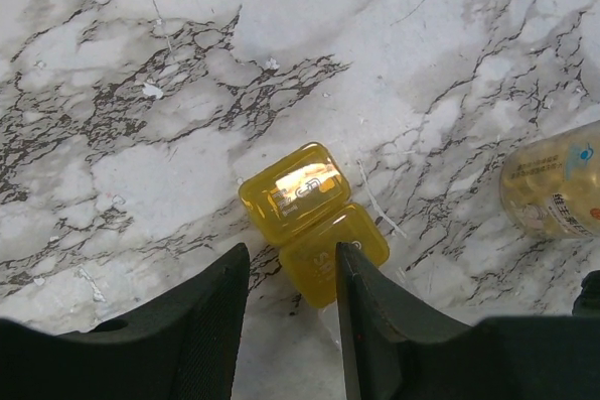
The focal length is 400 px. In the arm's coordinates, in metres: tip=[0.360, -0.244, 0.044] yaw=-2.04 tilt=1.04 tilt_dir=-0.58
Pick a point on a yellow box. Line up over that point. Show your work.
Yellow box: at (293, 192)
Spot straight below the gripper: (291, 252)
Gap right in the image ≈ 0.000 m
Gap up in the image ≈ 0.022 m
Image right, in the arm's axes = (cos(yaw), sin(yaw)) = (cos(-2.04), sin(-2.04)) = (-0.452, -0.892)
Image up, in the arm's axes = (-sin(yaw), cos(yaw)) = (0.892, -0.452)
Move = gap right × image right + gap up × image up = 0.000 × (-0.452, -0.892) + 0.022 × (0.892, -0.452) = (0.020, -0.010) m
Target = tip + move = (0.360, -0.244) + (0.020, -0.010) = (0.380, -0.254) m
Length of the move = √(0.020² + (-0.010)²) = 0.022 m
Lined up already (within 0.02 m)? 0.022 ≥ 0.02, so no
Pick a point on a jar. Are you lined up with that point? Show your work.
Jar: at (570, 187)
Spot straight below the gripper: (291, 252)
Gap right in the image ≈ 0.111 m
Gap up in the image ≈ 0.026 m
Image right, in the arm's axes = (cos(yaw), sin(yaw)) = (cos(-2.04), sin(-2.04)) = (-0.452, -0.892)
Image up, in the arm's axes = (-sin(yaw), cos(yaw)) = (0.892, -0.452)
Move = gap right × image right + gap up × image up = 0.111 × (-0.452, -0.892) + 0.026 × (0.892, -0.452) = (-0.027, -0.111) m
Target = tip + move = (0.360, -0.244) + (-0.027, -0.111) = (0.333, -0.355) m
Length of the move = √((-0.027)² + (-0.111)²) = 0.114 m
Lined up (within 0.02 m)? 0.114 ≥ 0.02, so no
